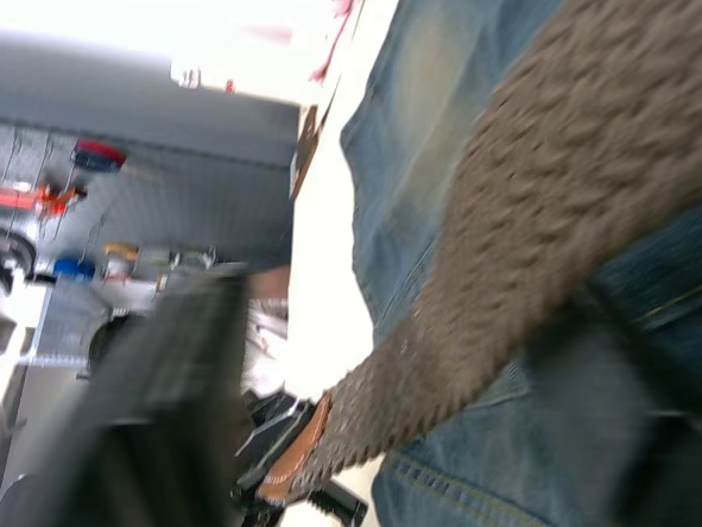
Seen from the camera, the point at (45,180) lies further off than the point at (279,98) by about 0.327 m.
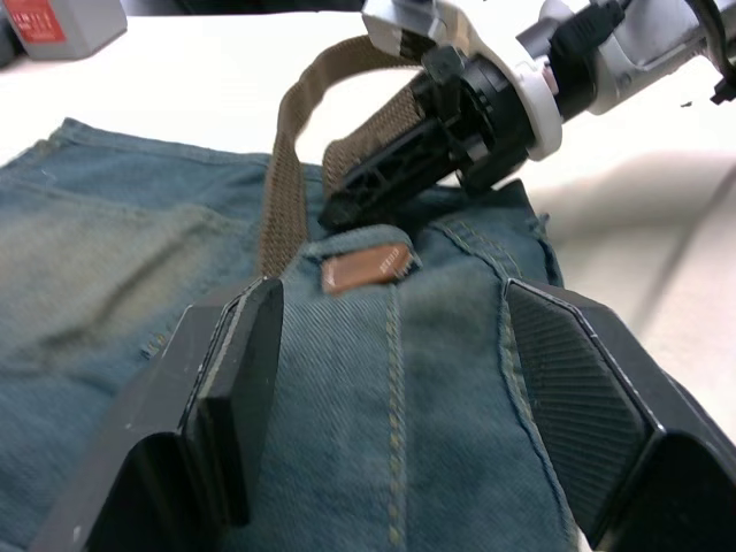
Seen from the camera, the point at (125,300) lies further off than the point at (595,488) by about 0.158 m.
